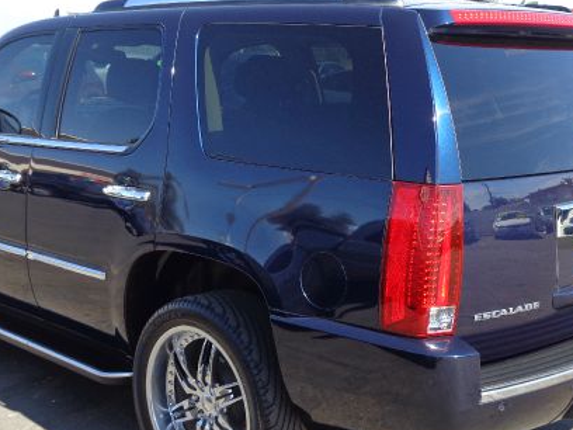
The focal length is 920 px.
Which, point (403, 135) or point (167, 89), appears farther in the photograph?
point (167, 89)

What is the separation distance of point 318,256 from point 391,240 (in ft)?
0.89

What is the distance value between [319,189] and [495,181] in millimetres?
554

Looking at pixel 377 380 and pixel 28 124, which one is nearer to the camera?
pixel 377 380

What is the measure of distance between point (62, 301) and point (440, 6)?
2088mm

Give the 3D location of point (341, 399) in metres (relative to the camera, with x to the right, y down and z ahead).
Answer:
(0.18, 0.59, 2.97)

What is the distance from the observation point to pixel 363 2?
3194 mm

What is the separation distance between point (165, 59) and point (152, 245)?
0.75 meters

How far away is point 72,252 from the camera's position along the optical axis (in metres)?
3.91

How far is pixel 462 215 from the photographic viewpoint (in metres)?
2.80

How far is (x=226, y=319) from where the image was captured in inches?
127

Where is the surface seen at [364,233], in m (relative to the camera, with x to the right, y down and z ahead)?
(0.24, 0.06, 2.84)

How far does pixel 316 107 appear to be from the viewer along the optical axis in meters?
3.13

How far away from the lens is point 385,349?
2814mm

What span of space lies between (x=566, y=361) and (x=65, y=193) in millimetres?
2119

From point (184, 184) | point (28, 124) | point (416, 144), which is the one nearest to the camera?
point (416, 144)

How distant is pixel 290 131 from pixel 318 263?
503 mm

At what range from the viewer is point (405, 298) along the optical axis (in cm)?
279

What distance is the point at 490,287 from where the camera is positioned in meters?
2.91

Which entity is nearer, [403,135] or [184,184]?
[403,135]

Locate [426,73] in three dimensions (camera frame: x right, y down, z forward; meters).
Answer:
(0.43, -0.44, 2.87)

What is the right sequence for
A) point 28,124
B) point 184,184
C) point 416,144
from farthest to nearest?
point 28,124 → point 184,184 → point 416,144

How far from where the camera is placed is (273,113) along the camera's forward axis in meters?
3.27
